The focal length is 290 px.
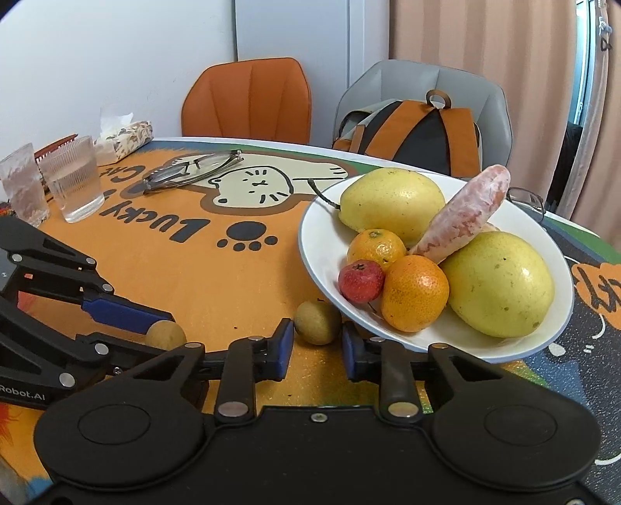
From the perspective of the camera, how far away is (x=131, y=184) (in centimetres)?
36.4

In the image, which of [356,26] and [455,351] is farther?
[356,26]

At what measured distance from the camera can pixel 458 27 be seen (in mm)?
878

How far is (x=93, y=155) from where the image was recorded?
28.4cm

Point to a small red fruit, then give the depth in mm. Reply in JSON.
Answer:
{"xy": [360, 281], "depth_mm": 154}

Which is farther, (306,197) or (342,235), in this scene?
(306,197)

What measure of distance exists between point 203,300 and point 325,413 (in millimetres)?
161

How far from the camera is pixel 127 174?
40.4 cm

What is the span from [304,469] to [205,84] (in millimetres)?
1147

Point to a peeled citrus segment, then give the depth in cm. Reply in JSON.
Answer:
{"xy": [461, 214], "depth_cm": 14.0}

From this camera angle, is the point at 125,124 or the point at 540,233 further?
the point at 125,124

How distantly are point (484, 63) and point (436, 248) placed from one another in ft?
4.403

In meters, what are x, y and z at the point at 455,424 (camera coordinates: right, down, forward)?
(0.028, 0.034, 0.046)

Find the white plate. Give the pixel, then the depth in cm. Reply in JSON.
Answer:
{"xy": [314, 241], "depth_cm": 19.0}

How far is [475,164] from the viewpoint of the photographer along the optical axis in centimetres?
51.7

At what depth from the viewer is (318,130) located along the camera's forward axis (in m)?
0.991

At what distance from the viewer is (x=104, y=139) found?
43.4 centimetres

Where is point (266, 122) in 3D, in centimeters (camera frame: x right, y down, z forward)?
(-18.3, -47.6, 94.0)

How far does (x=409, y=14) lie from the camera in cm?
93.2

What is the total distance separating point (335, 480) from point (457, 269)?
13.5 cm
